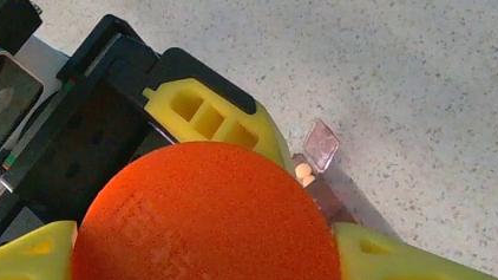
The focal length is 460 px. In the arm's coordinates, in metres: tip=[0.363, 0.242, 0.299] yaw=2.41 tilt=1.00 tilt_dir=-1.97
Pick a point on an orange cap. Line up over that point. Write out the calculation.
Orange cap: at (205, 258)
Spot straight below the gripper: (208, 252)
Gap right in the picture ~ 0.005 m
Gap up in the picture ~ -0.002 m
Picture right, in the arm's axes = (cos(yaw), sin(yaw)) = (cos(2.41), sin(2.41)) = (-0.744, 0.668)
Picture up, in the arm's axes = (-sin(yaw), cos(yaw)) = (-0.668, -0.744)
Move = gap right * picture right + gap up * picture up = 0.005 * (-0.744, 0.668) + (-0.002) * (-0.668, -0.744) = (-0.002, 0.005) m
New position = tip + move = (0.363, 0.242) + (-0.002, 0.005) = (0.361, 0.247) m
Distance to move = sqrt((-0.002)**2 + 0.005**2) = 0.005 m
Already lined up (within 0.02 m)? 0.005 < 0.02, so yes
